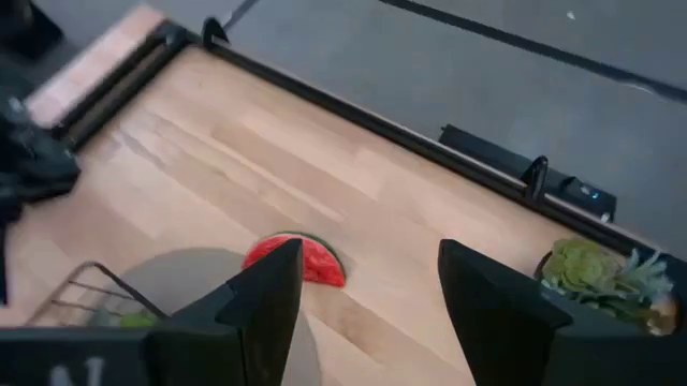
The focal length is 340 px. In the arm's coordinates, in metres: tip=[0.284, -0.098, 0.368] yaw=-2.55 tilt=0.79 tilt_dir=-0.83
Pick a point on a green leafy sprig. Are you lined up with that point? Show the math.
Green leafy sprig: at (599, 276)
Going straight down, the gripper lands at: (386, 323)
Gap right in the image ≈ 0.241 m
Gap up in the image ≈ 0.044 m
Image right, in the arm's axes = (cos(yaw), sin(yaw)) = (cos(-2.55), sin(-2.55)) = (-0.830, -0.558)
Image up, in the arm's axes = (-sin(yaw), cos(yaw)) = (0.558, -0.830)
Move = gap right × image right + gap up × image up = 0.241 × (-0.830, -0.558) + 0.044 × (0.558, -0.830) = (-0.175, -0.171) m
Goal = tip + move = (0.284, -0.098) + (-0.175, -0.171) = (0.109, -0.269) m
Length of the move = √((-0.175)² + (-0.171)²) = 0.245 m
Lined up (within 0.02 m)? 0.245 ≥ 0.02, so no
